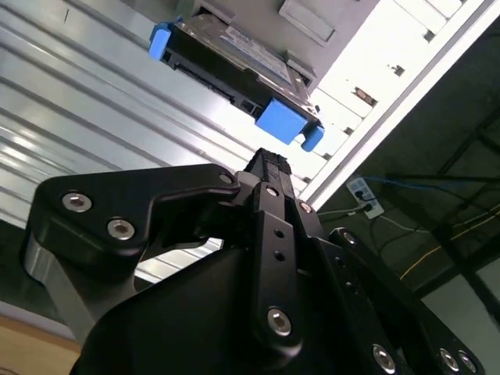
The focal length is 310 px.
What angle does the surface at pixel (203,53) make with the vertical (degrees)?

approximately 87 degrees

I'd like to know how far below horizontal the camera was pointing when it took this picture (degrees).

approximately 57 degrees

